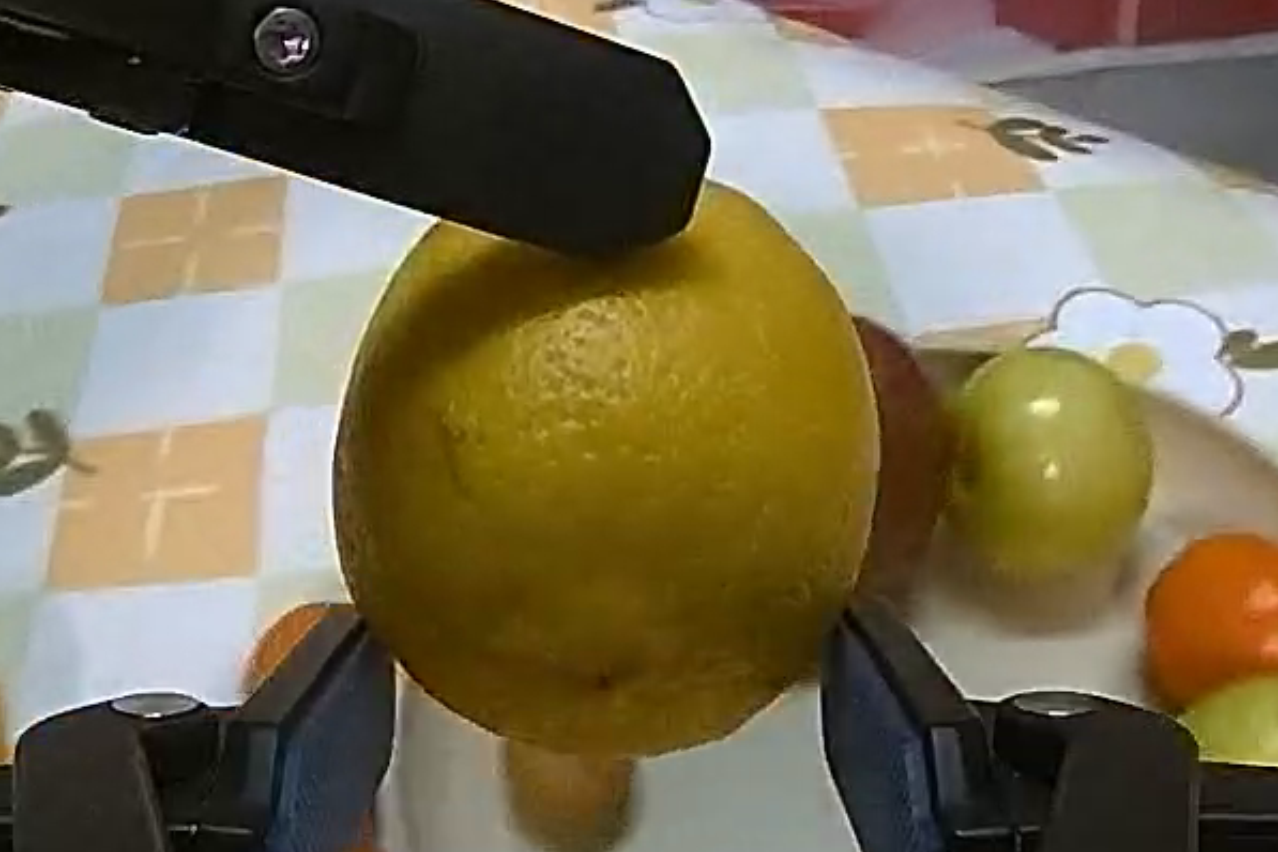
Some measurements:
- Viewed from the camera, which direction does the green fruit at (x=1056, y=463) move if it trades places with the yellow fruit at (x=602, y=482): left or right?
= left
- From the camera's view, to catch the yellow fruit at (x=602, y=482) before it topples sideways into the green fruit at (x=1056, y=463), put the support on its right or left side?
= right
